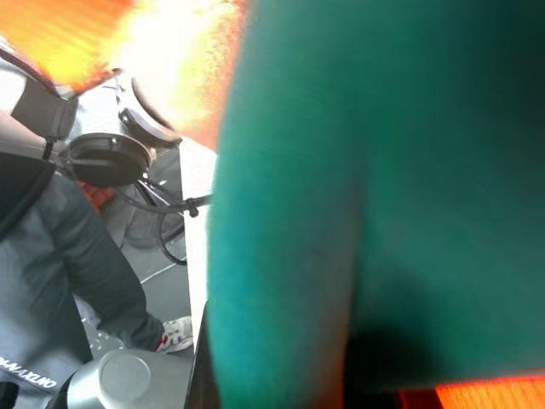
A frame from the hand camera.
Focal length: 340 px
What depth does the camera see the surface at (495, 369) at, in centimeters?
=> Approx. 6.1 centimeters.
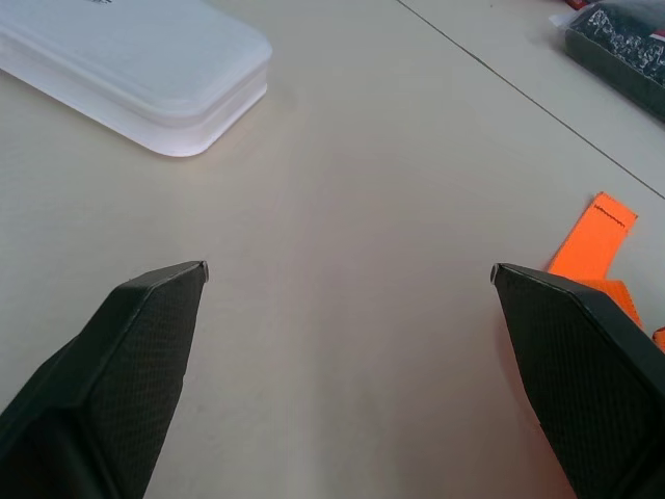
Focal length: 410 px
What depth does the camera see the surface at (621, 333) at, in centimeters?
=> Approx. 6.3 centimeters.
